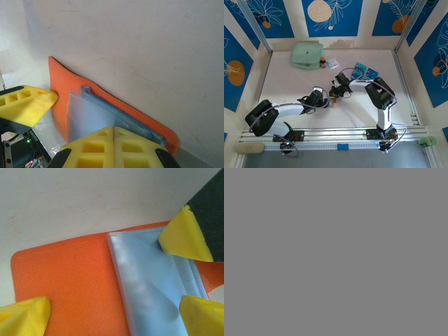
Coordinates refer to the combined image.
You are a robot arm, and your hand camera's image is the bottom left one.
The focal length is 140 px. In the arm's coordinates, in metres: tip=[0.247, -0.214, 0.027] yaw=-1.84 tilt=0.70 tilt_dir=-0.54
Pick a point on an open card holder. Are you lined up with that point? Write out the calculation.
Open card holder: pixel (140, 273)
Going straight down, the gripper lands at: (111, 300)
Offset right in the image ~ 0.022 m
Offset up in the image ~ 0.021 m
Image right, in the arm's axes = (cos(yaw), sin(yaw)) = (cos(-1.84), sin(-1.84)) = (-0.266, -0.964)
Image up, in the arm's axes = (-sin(yaw), cos(yaw)) = (0.964, -0.266)
Move = offset right * image right + offset up * image up = 0.022 * (-0.266, -0.964) + 0.021 * (0.964, -0.266) = (0.014, -0.027) m
Goal = tip + move = (0.247, -0.214) + (0.014, -0.027) = (0.261, -0.241) m
Length of the move = sqrt(0.014**2 + (-0.027)**2) = 0.030 m
Lined up (within 0.02 m)? 0.030 >= 0.02, so no
